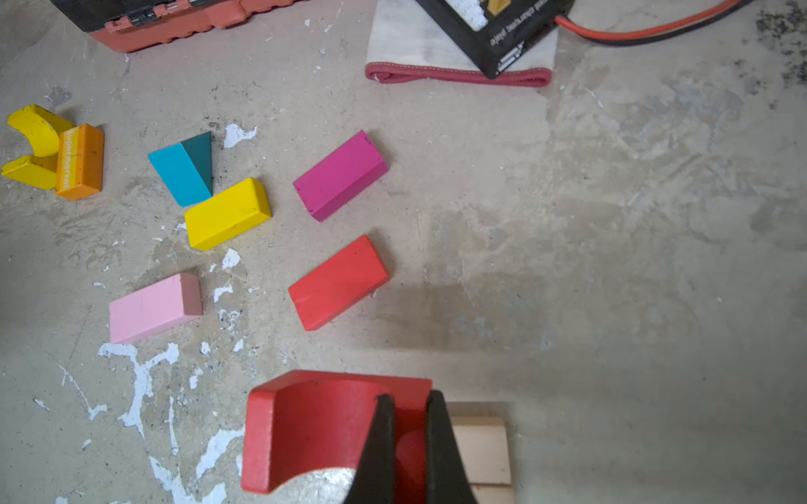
The estimated width of the yellow block at (236, 208) is 3 centimetres.
The 3D distance between the yellow block at (236, 208) and the teal block at (183, 165) comes to 6 centimetres.
A ruler laid along the yellow block at (236, 208) would read about 6 centimetres.
As for the orange block at (80, 163) and the yellow block at (236, 208), the farther away is the orange block.
